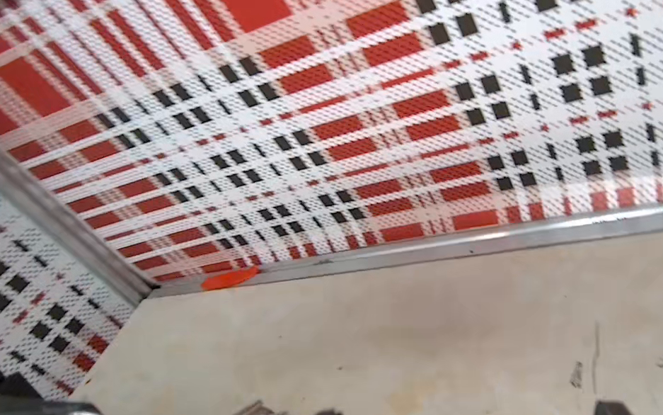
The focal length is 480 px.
depth at the spot at pixel x=139, y=12: 0.587 metres.
camera depth of the spot at pixel x=335, y=10: 0.489 metres.
measured depth of the spot at pixel x=243, y=367: 0.658 metres.
d(the spot at pixel x=557, y=98, the spot at pixel x=366, y=193): 0.291 metres.
lens-to-spot at pixel x=557, y=98 distance: 0.455 metres.
